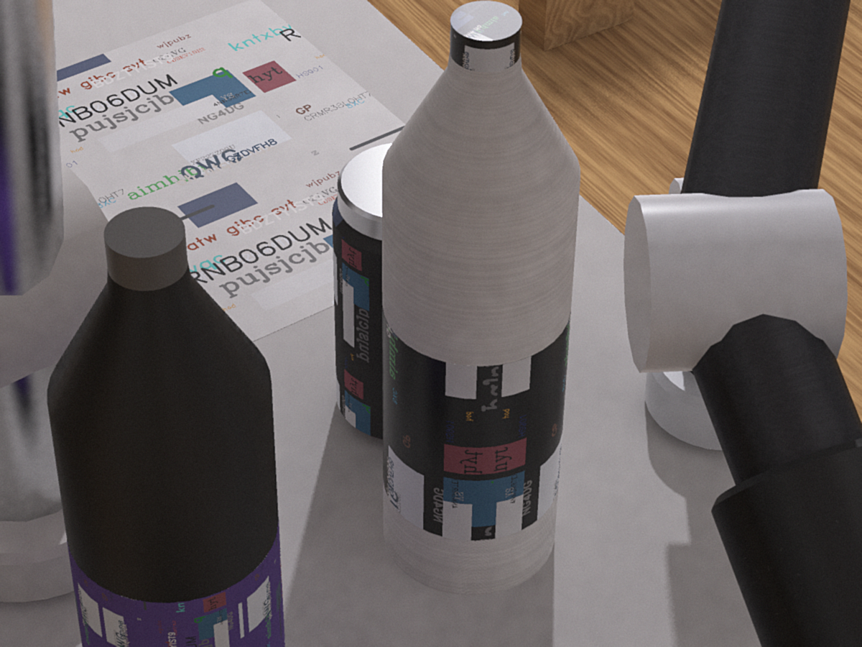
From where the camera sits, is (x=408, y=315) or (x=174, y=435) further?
(x=408, y=315)

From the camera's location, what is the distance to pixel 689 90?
8.691ft

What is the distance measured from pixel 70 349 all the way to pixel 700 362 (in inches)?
9.90

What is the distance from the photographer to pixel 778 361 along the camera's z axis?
0.728 m

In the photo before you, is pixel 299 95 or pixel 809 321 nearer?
pixel 809 321

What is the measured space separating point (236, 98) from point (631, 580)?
0.468 m

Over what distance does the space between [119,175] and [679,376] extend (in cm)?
38.9

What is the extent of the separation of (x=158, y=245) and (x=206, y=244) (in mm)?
491

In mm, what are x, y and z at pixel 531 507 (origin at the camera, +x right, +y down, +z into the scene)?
(49, 89, 1058)

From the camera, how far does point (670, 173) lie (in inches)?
99.37

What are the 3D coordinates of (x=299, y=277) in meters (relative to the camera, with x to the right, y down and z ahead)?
(-0.076, -0.027, 1.266)

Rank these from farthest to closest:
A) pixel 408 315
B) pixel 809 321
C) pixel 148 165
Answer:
pixel 148 165
pixel 408 315
pixel 809 321

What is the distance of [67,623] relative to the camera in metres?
1.069

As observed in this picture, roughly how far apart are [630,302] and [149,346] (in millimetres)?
181

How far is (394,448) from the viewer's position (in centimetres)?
104.7

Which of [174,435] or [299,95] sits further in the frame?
[299,95]

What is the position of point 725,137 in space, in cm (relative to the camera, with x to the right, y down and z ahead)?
(10.4, -6.5, 76.7)

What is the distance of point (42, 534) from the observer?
3.495 ft

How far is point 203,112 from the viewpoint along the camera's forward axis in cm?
138.7

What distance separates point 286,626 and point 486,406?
0.162 m

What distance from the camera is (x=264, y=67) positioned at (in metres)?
1.425

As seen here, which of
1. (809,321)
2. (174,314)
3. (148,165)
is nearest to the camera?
(809,321)

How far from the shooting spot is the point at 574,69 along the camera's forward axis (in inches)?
105.48
